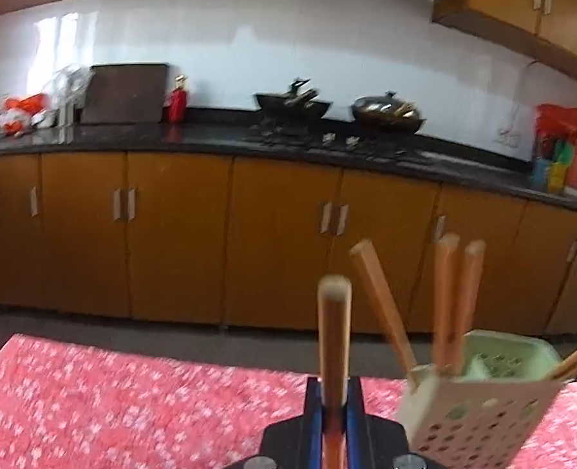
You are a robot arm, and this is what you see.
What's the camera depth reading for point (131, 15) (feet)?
5.3 feet

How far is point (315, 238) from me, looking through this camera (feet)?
4.7 feet

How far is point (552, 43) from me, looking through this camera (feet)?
4.5 feet

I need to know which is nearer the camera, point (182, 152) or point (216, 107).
point (182, 152)

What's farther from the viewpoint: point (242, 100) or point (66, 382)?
point (242, 100)

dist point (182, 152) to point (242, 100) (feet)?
2.0 feet

